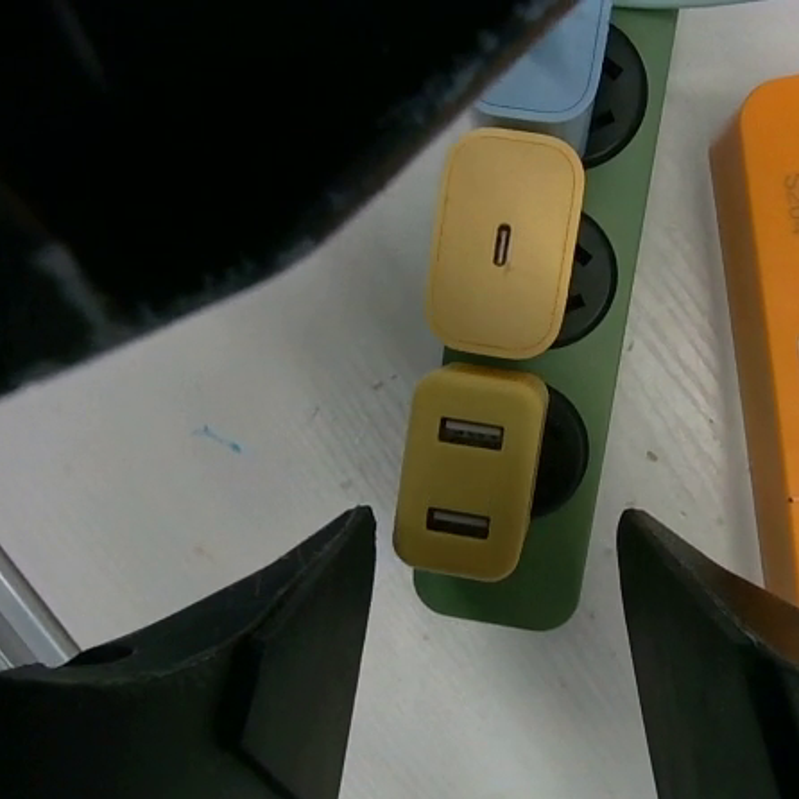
(1) If a gradient fades the image to black at its top edge, which of the light blue charger or the green power strip would be dimmed more?
Solution: the light blue charger
(2) With pixel rows counted downward from the top edge, which has the larger row number, the green power strip or the light blue charger?
Solution: the green power strip
(3) Does dragging the light blue charger leftward take it away from the middle of the image?
Solution: no
(4) If the light blue charger were pushed to the left in the image, would it end up nearer the photo's centre?
Solution: yes
(5) Right or left: which direction should I push the green power strip to widen its gap from the photo's centre line?
Solution: right
